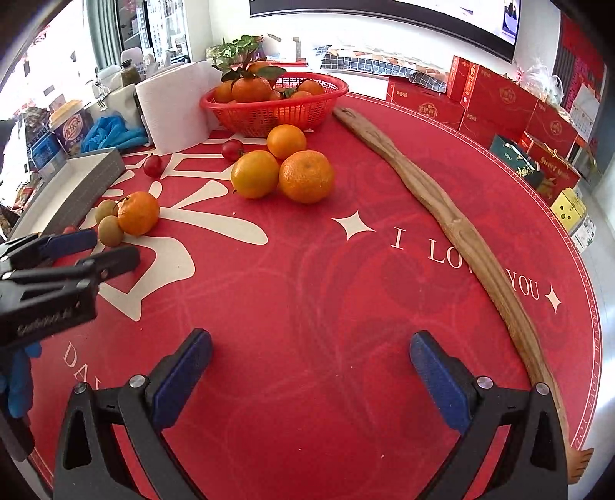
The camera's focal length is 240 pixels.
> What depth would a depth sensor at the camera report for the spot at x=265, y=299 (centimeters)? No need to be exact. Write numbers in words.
thirteen centimetres
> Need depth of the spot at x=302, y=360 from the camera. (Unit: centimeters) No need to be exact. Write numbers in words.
eleven centimetres
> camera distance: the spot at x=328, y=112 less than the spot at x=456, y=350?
no
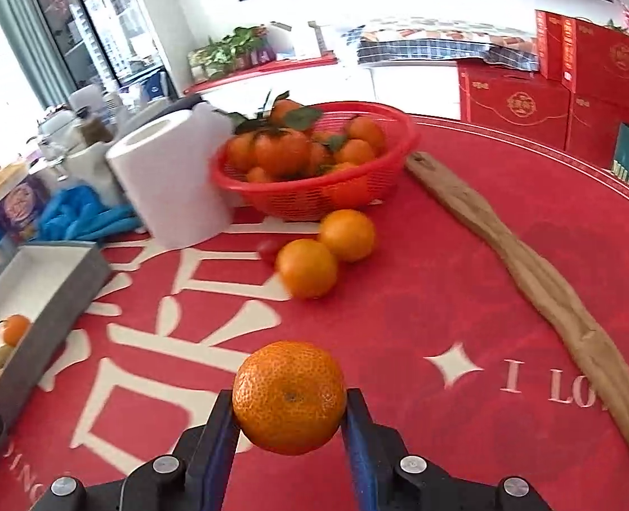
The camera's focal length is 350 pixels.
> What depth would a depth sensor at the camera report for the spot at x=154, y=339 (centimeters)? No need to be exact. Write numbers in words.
twenty-one centimetres
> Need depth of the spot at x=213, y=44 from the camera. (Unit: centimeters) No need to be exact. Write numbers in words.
one hundred seventy centimetres
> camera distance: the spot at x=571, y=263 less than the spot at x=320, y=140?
yes
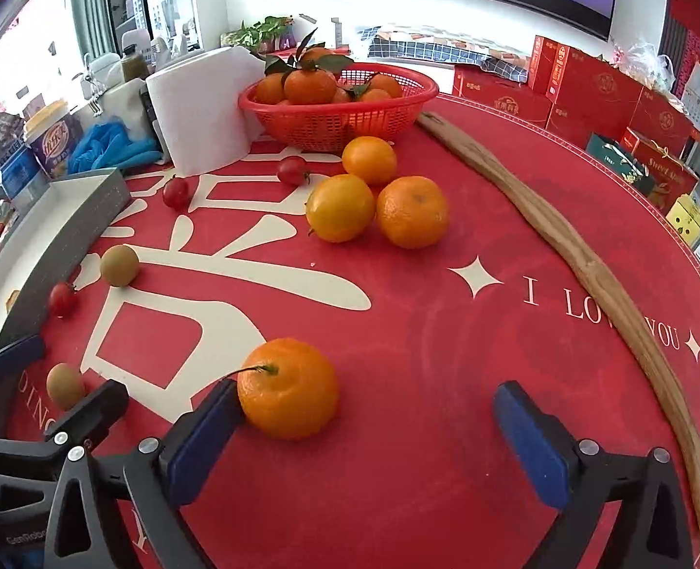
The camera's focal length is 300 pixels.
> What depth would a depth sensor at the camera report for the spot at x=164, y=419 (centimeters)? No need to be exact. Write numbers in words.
eleven centimetres
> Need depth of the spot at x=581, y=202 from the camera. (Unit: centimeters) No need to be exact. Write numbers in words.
nineteen centimetres
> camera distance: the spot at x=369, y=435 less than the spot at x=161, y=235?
yes
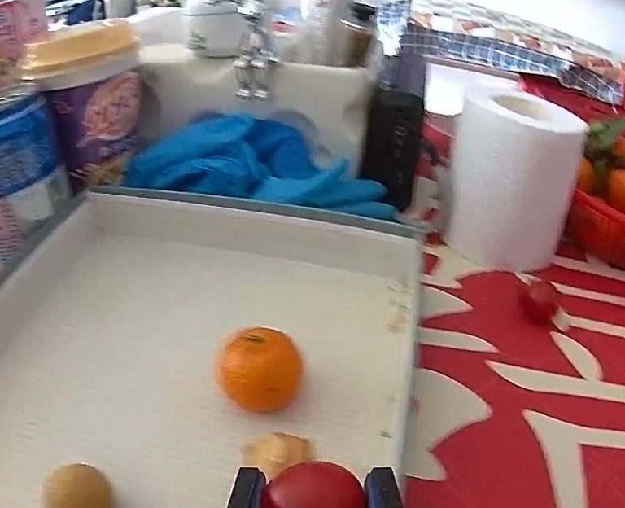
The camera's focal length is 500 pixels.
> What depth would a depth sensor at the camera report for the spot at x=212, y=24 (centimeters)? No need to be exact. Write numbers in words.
twenty-nine centimetres
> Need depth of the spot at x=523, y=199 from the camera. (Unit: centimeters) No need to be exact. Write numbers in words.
twenty-eight centimetres
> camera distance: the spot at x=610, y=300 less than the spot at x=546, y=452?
no
